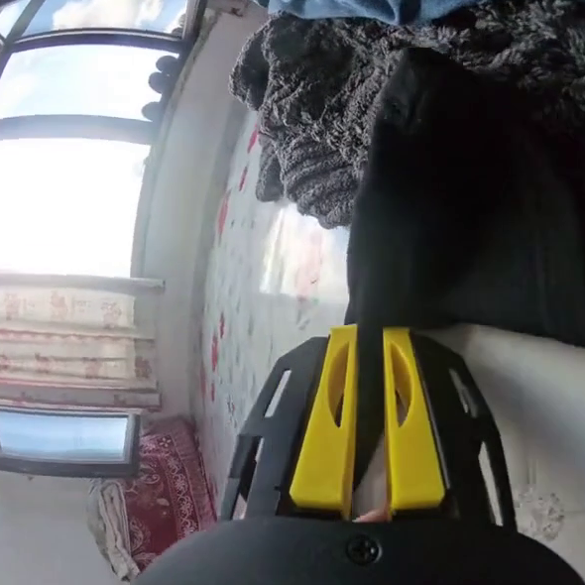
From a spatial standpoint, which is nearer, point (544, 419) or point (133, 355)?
point (544, 419)

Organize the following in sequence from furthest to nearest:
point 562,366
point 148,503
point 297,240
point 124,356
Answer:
1. point 124,356
2. point 148,503
3. point 297,240
4. point 562,366

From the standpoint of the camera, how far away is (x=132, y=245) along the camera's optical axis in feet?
4.50

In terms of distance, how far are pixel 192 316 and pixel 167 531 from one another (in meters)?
1.16

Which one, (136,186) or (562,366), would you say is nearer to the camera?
(562,366)

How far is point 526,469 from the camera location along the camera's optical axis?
0.09 meters

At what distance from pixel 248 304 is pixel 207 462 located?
3.510 feet

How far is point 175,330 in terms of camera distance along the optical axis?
1.57 metres

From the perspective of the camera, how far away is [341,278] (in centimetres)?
26.5

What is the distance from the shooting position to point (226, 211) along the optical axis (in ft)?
3.45

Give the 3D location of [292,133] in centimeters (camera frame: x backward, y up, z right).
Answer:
(-30.0, 18.2, -0.8)

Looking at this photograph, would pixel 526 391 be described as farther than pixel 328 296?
No

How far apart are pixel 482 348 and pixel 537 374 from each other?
35 mm

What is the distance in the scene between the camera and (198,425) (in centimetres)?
146.9

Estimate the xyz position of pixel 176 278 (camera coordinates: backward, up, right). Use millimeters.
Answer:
(-1508, 90, -638)

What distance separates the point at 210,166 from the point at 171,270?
58.0 cm

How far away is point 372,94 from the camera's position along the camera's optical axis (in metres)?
0.17

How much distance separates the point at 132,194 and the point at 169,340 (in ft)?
2.71

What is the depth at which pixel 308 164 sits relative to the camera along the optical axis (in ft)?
0.88

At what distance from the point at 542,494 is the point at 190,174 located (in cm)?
163.5

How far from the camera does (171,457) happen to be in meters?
1.42

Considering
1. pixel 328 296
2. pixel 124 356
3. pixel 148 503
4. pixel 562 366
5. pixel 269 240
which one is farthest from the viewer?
pixel 124 356

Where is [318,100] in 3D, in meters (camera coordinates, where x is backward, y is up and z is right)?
(-0.217, 0.169, 0.014)
